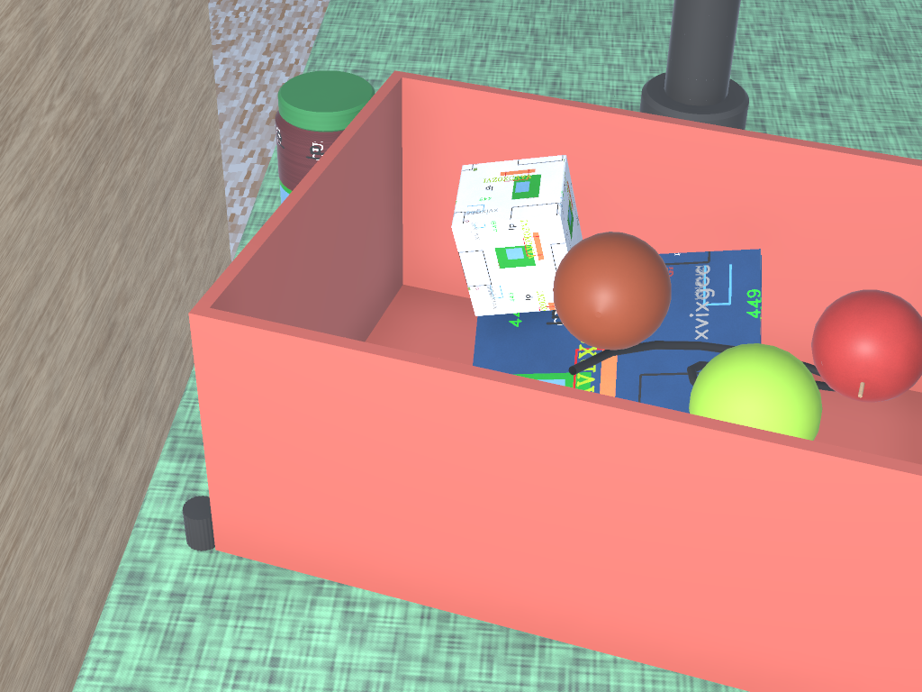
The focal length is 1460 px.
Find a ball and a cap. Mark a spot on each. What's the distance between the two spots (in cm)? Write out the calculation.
Ball: at (611, 290), depth ≈ 79.0 cm
Cap: at (198, 523), depth ≈ 83.9 cm
Difference across the image ≈ 26.8 cm
Depth difference = 83.9 - 79.0 = 4.9 cm
Distance = √(difference across the image² + depth difference²) = √(26.8² + 4.9²) = 27.2 cm
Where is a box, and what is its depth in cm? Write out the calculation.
Location: (514, 232)
Opposite edges: (509, 160), (525, 312)
Size in pixels = √((525 - 509)² + (312 - 160)²) = 153 px
Actual size ≈ 9.6 cm
Distance from the camera = focal length × actual size / size in pixels = 1460 × 9.6 / 153 = 91.6 cm
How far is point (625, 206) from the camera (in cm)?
97.4
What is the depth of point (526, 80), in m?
1.350
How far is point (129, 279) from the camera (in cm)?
200.4
